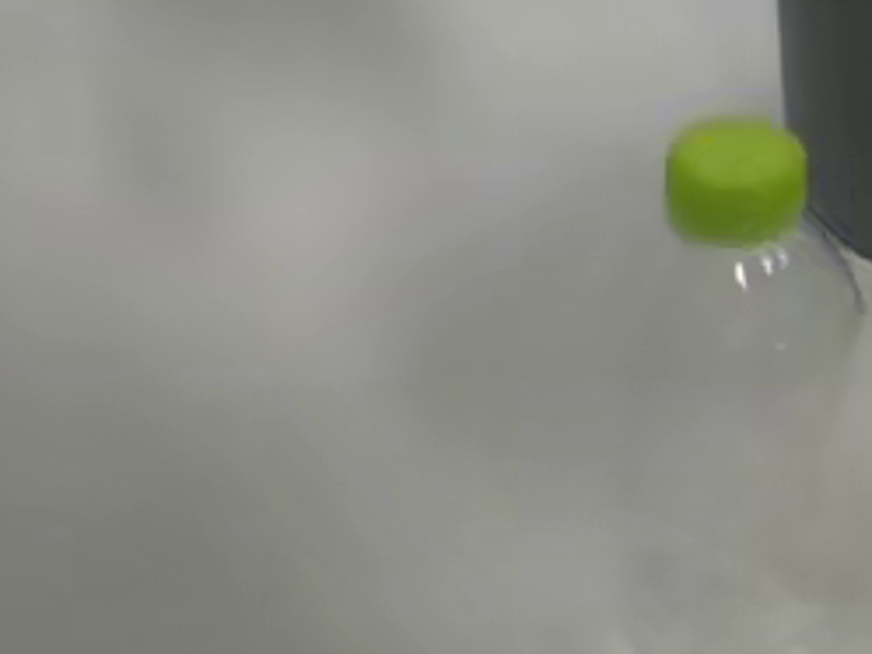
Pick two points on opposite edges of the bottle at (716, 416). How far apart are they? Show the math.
Actual size ≈ 4.9 cm
Endpoints: (636, 407), (831, 431)
Size in pixels = √((831 − 636)² + (431 − 407)²) = 196 px
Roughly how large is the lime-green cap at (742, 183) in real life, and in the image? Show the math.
Actual size ≈ 3.1 cm
Endpoints: (667, 183), (807, 183)
Size in pixels = 807 − 667 = 140 px
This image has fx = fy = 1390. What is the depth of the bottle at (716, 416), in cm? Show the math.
Depth = focal length × actual size ÷ size in pixels = 1390 × 4.9 ÷ 196 = 34.8 cm
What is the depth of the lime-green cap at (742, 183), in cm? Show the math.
Depth = focal length × actual size ÷ size in pixels = 1390 × 3.1 ÷ 140 = 30.8 cm
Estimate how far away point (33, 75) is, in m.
0.745
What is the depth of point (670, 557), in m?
0.384
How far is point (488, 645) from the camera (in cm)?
47.1
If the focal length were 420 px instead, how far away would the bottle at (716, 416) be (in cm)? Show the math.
Depth = focal length × actual size ÷ size in pixels = 420 × 4.9 ÷ 196 = 10.5 cm
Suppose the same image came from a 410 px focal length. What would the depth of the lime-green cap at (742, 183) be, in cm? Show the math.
Depth = focal length × actual size ÷ size in pixels = 410 × 3.1 ÷ 140 = 9.1 cm
